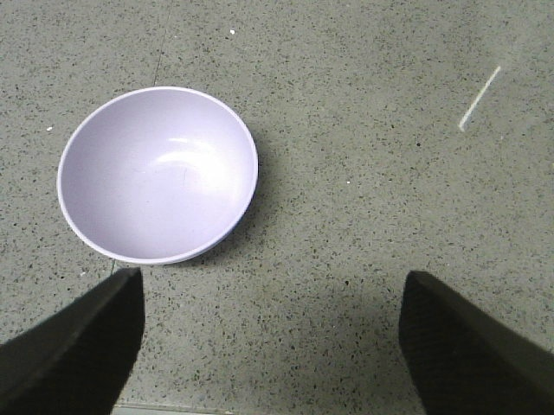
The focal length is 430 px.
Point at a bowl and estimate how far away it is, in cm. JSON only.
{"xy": [158, 169], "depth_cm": 33.9}
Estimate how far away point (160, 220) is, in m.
0.325
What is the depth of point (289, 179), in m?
0.354
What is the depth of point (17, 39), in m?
0.407
